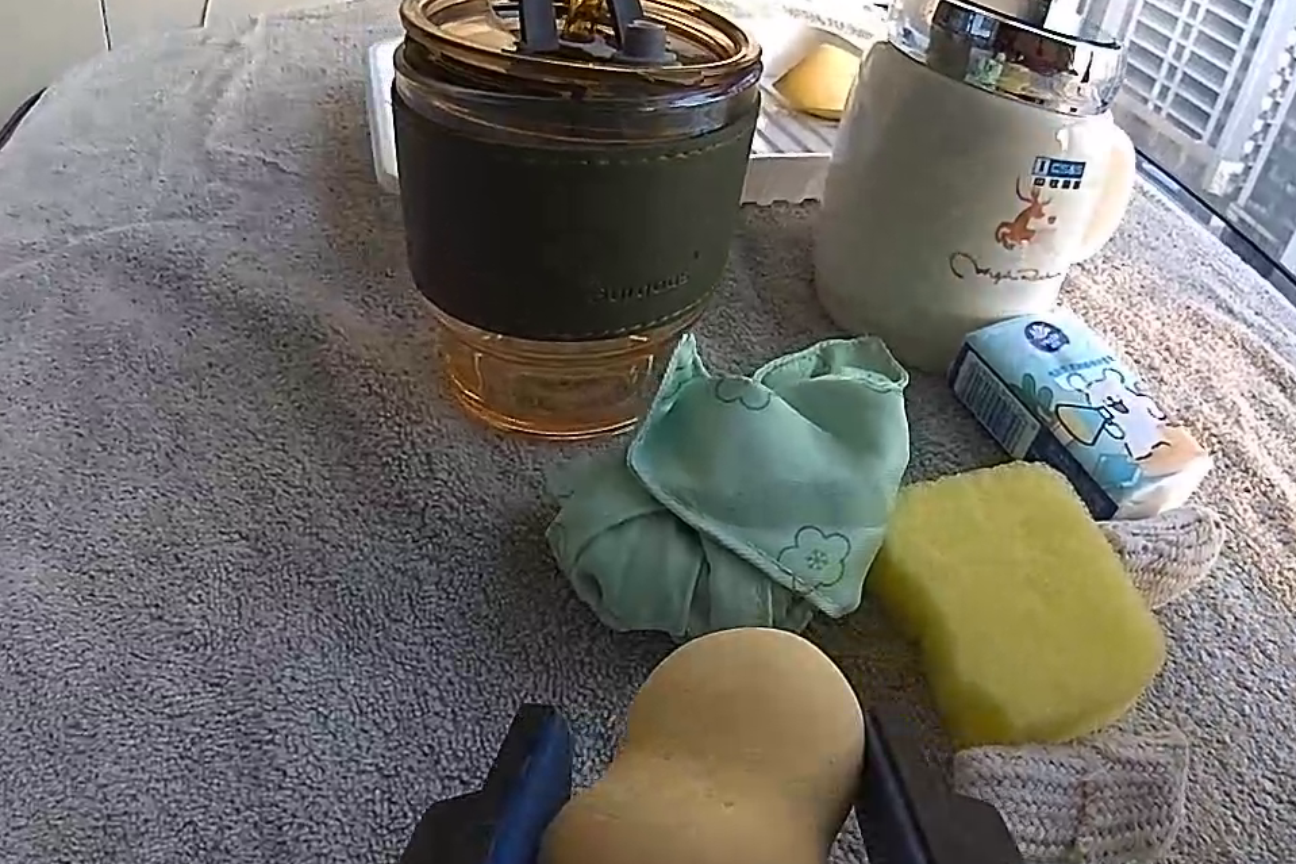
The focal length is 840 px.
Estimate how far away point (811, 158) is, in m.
0.307
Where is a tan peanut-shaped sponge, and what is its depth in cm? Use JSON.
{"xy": [715, 818], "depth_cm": 9.1}
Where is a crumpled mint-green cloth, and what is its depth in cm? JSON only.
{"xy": [756, 500], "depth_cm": 15.8}
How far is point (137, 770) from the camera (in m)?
0.145
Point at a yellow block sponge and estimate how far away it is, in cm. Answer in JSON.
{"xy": [1012, 622], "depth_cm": 17.3}
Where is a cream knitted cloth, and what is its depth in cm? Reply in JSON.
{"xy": [1080, 805], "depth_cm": 15.0}
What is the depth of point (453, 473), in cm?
21.1
